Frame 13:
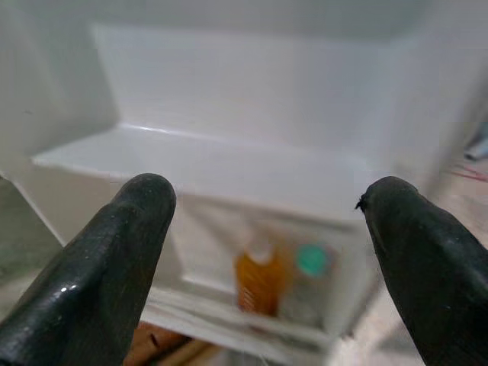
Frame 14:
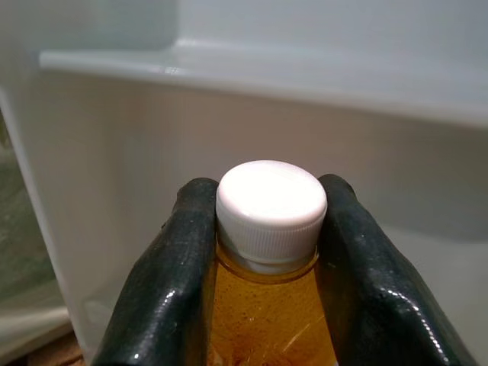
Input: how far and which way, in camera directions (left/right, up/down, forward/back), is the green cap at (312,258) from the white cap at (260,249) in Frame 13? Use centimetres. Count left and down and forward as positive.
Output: [-5.3, +0.4, -2.6]
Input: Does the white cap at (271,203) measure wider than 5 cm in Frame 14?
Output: no
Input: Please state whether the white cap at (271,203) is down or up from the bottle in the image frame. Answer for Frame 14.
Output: up
